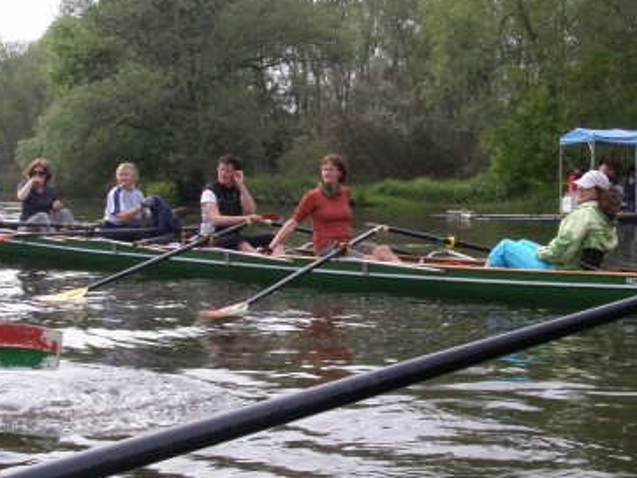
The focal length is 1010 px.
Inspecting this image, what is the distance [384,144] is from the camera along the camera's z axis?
132 feet

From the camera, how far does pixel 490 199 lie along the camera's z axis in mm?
33668

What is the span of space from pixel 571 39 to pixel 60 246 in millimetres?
23704

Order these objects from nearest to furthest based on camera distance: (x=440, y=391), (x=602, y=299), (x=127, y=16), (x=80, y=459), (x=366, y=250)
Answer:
(x=80, y=459) < (x=440, y=391) < (x=602, y=299) < (x=366, y=250) < (x=127, y=16)

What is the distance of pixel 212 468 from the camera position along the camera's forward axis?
4876 millimetres

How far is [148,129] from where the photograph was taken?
3426 cm

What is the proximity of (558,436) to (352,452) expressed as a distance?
1.15 meters

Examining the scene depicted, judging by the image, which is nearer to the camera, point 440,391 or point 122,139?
point 440,391

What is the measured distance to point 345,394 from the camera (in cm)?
267

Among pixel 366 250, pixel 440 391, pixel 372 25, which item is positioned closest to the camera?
pixel 440 391

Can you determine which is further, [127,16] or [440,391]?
[127,16]

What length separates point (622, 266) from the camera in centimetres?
1183

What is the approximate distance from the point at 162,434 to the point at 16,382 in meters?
4.49

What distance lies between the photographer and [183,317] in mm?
9675

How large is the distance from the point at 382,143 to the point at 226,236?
28.5 meters

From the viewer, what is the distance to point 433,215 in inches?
1112

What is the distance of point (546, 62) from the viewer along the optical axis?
32.5 metres

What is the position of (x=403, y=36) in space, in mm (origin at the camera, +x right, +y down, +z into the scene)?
(3719, -8849, 43822)

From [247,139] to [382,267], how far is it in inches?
972

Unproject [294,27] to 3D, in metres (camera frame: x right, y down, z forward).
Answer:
(-0.81, -7.21, 34.29)

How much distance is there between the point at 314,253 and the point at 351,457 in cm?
645

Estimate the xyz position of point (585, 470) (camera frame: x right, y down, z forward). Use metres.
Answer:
(1.28, 1.11, 4.82)

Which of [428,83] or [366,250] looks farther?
[428,83]
